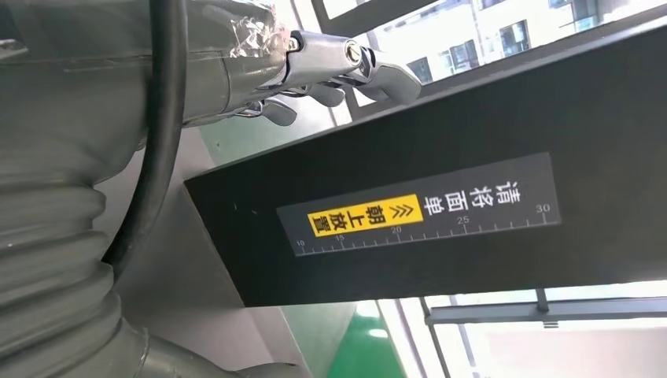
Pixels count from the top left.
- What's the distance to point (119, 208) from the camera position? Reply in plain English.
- The distance from the camera to point (119, 208) comes out to 235 millimeters.
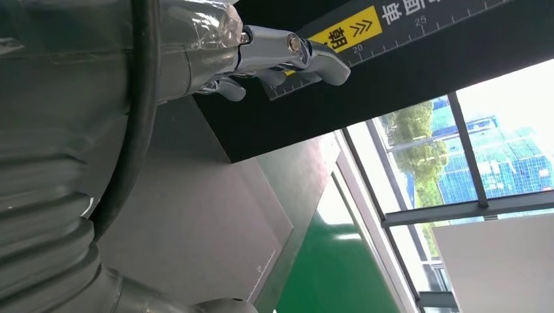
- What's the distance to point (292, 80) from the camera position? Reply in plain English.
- The distance from the camera to point (292, 80) comes out to 247 millimeters.
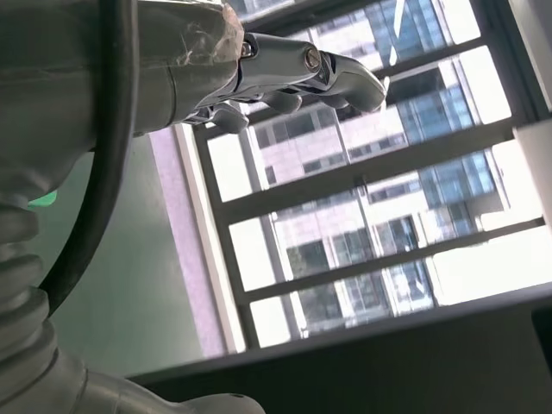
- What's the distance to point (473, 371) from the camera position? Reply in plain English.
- The distance from the camera to point (473, 371) comes out to 189 millimeters.
